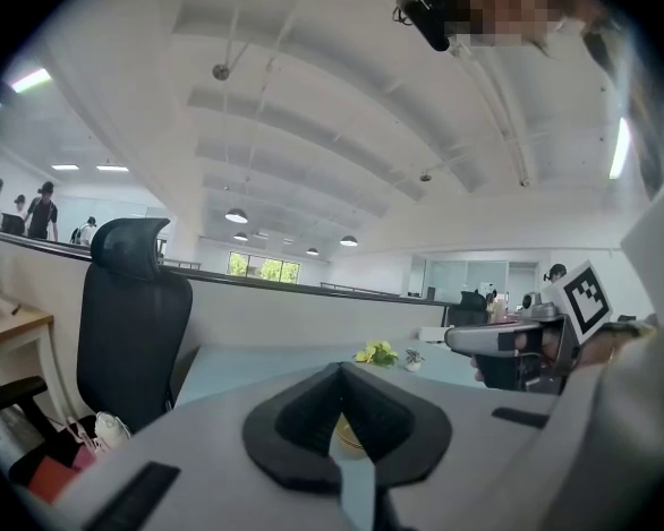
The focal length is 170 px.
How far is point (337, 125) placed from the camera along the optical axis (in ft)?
8.49

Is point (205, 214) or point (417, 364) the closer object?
point (417, 364)

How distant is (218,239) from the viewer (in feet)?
16.23

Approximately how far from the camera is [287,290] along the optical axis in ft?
2.17

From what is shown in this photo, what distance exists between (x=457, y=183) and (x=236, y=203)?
572.2 centimetres

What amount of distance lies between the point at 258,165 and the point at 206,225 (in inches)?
107.89

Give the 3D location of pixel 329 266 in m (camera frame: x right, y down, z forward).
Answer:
(-0.095, 0.038, 5.684)

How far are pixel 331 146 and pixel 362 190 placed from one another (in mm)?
1547

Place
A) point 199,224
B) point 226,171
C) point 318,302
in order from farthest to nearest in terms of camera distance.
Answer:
point 199,224 > point 226,171 > point 318,302

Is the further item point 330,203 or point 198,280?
point 330,203

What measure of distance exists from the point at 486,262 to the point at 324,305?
16.305 feet

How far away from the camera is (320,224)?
19.159ft

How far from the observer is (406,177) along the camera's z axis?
3.50 metres

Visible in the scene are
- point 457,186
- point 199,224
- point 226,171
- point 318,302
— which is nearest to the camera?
point 318,302

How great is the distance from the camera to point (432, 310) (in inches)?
46.11

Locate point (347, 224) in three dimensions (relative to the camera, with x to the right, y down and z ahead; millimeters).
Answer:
(512, -1384, 5685)

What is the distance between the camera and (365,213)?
16.866 feet

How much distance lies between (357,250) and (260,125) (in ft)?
14.35

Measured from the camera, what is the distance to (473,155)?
2175 mm

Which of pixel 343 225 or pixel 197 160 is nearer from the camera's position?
pixel 197 160

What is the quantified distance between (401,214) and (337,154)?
250.4 centimetres

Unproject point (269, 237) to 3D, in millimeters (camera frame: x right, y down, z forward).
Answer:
(-2076, -946, 5462)

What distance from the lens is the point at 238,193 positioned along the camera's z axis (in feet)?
13.88
